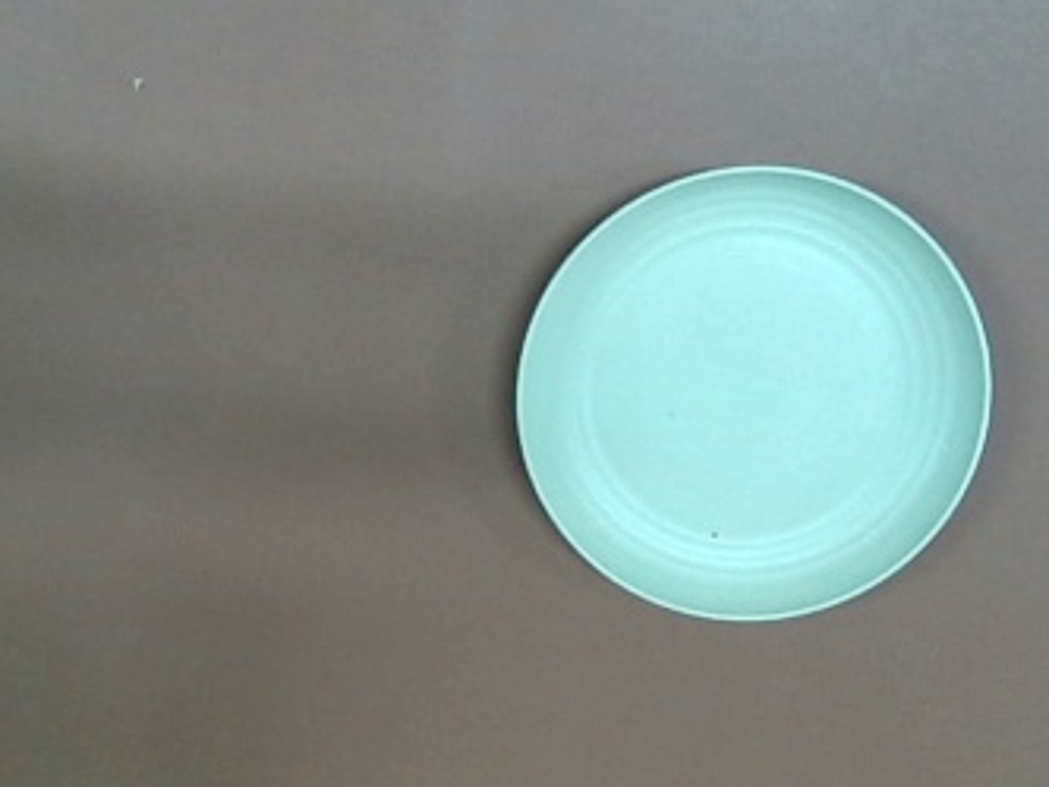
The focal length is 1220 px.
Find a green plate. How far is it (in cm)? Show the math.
Position in the image: (754, 360)
Endpoints: (518, 393), (990, 393)
Apparent size = 990 − 518 = 472 px
Physical size ≈ 22.8 cm
Distance = focal length × physical size / apparent size = 1220 × 22.8 / 472 = 58.9 cm
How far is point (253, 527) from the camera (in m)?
0.64
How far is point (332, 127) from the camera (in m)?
0.58
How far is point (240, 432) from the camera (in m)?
0.63
